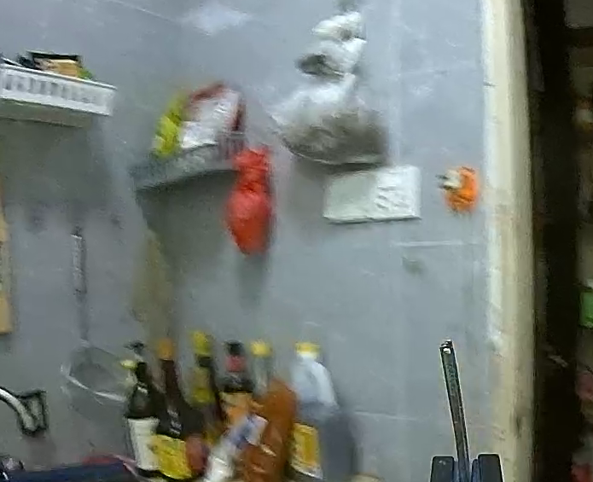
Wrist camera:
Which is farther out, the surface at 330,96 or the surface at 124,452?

the surface at 124,452

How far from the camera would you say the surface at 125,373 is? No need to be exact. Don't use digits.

one thousand sixty-four millimetres

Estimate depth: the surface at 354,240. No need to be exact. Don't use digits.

nine hundred fifteen millimetres

